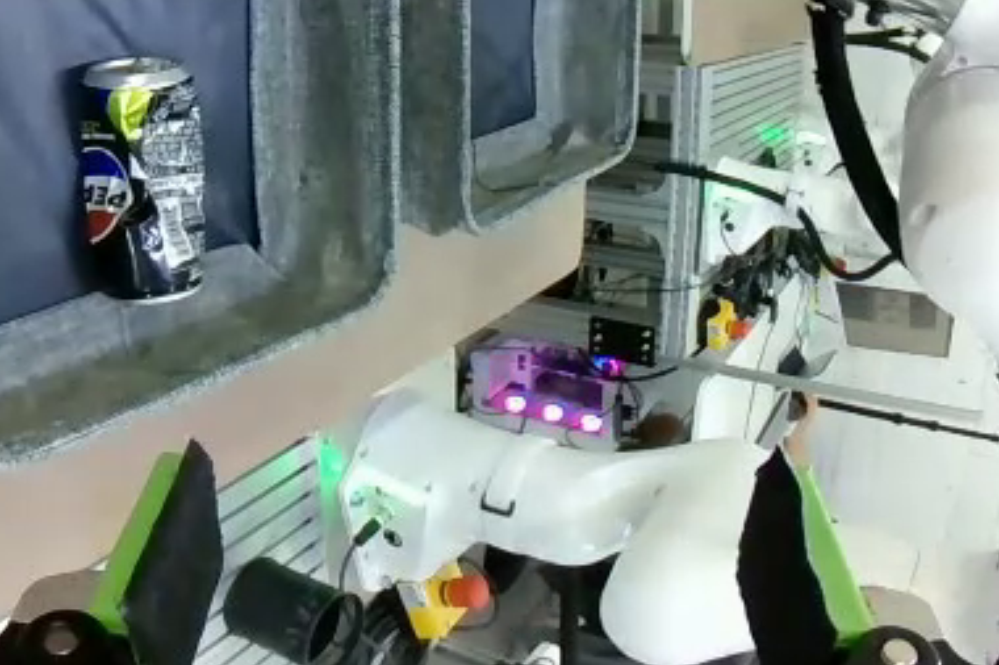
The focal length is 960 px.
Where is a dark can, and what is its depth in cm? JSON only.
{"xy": [143, 124], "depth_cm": 42.4}
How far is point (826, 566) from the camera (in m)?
0.109
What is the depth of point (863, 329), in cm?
258.9
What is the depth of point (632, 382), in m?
2.163
